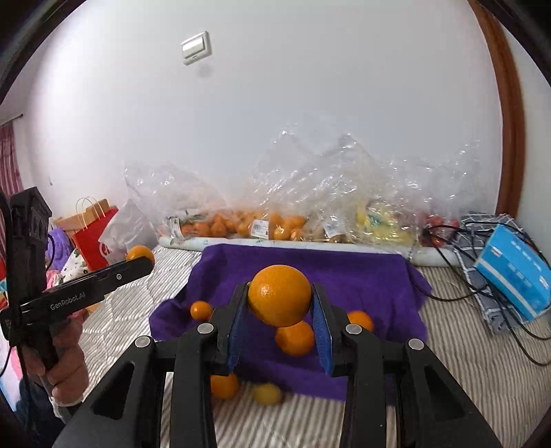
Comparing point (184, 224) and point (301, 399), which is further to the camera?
point (184, 224)

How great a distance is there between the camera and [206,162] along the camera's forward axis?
52.4 cm

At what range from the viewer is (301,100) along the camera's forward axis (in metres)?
0.391

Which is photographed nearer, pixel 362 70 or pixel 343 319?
pixel 343 319

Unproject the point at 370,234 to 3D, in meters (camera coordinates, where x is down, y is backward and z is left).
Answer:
(0.000, -0.343, -0.156)

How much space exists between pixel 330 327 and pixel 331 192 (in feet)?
1.189

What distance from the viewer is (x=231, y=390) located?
175 mm

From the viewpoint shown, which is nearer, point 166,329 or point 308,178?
point 166,329

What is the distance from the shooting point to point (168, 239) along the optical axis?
491 millimetres

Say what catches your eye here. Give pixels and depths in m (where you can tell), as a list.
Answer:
- purple cloth [310,265]: 0.345 m
- blue box [513,276]

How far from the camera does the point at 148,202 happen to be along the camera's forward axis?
1.288 ft

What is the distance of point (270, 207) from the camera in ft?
1.543

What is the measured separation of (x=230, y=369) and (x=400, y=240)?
0.332 meters

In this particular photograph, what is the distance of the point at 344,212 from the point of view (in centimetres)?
38.1

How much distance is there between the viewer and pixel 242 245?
39.0 cm

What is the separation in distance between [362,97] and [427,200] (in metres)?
0.249

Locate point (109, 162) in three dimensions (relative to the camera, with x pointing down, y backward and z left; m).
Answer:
(-0.295, -0.623, 0.699)

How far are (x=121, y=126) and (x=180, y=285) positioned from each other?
636 millimetres
